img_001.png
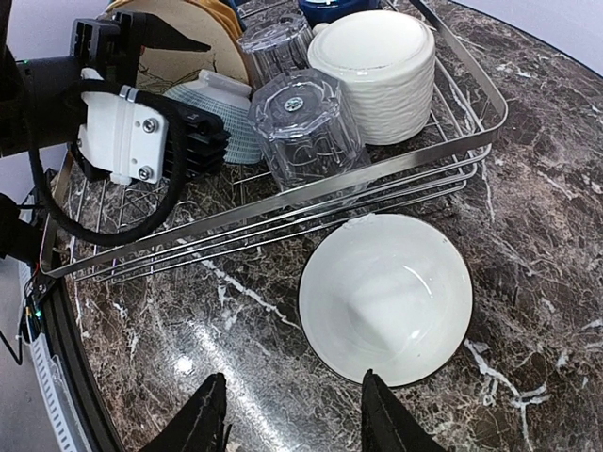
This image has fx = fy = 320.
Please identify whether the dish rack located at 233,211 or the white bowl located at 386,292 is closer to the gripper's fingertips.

The dish rack

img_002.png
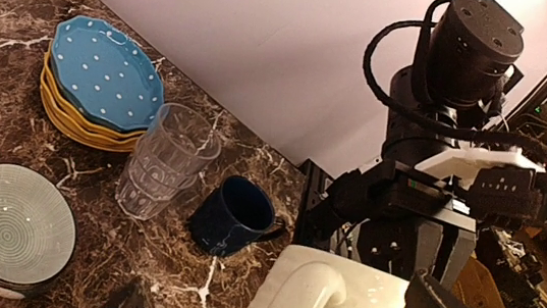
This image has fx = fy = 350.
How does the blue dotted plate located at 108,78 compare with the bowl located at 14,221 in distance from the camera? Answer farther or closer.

Farther

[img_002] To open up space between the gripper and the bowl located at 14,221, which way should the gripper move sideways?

Right

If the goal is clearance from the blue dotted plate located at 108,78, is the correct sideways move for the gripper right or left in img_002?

Right

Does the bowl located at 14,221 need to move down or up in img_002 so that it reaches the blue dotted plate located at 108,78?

Up

